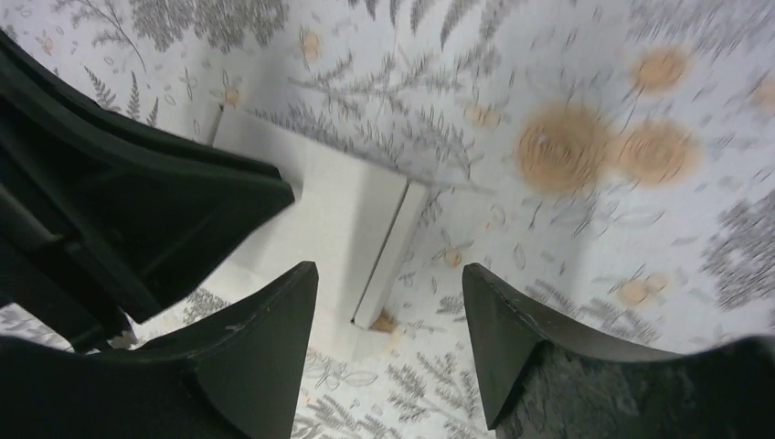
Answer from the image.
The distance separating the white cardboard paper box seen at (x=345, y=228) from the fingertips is 7 cm.
